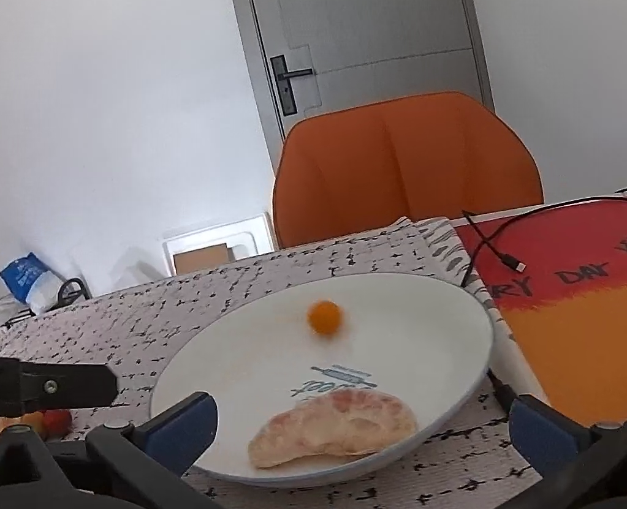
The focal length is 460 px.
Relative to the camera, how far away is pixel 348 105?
1.65 m

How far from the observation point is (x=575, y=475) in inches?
2.41

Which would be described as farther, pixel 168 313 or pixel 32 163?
pixel 32 163

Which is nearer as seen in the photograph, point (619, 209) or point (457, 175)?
point (619, 209)

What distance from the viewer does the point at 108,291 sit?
6.330 ft

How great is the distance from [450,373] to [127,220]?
182.9 cm

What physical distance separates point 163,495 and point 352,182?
751 mm

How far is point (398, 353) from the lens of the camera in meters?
0.28

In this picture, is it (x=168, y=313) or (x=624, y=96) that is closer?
(x=168, y=313)

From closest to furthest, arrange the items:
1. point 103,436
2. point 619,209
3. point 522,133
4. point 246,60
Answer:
point 103,436
point 619,209
point 522,133
point 246,60

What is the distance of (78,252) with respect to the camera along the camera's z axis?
188.7 centimetres

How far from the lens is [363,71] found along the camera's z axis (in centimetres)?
160.3

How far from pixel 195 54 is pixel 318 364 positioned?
1.62 meters

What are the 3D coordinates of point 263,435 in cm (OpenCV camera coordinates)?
(-2.7, 9.3, 22.3)

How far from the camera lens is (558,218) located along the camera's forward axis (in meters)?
0.47

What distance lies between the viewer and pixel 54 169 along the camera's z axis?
5.803ft

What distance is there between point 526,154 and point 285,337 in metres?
0.61

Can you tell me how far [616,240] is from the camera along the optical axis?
0.38m

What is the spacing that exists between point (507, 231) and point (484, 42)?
135.5cm

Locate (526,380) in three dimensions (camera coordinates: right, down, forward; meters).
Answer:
(0.115, 0.068, 0.222)

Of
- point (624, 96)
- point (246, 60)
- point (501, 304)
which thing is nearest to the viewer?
point (501, 304)

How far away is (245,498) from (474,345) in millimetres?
145

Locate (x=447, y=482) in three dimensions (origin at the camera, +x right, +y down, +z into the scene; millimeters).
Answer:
(59, 104, 183)
